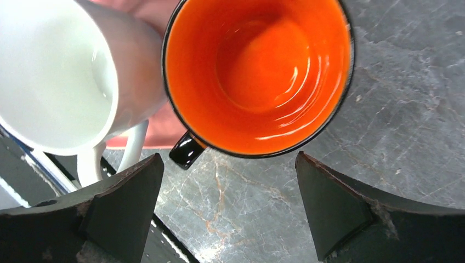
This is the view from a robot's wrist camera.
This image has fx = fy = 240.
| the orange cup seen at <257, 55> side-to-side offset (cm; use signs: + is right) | 2 |
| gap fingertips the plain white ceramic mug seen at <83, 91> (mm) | 136 |
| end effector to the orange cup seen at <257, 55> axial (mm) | 75 |
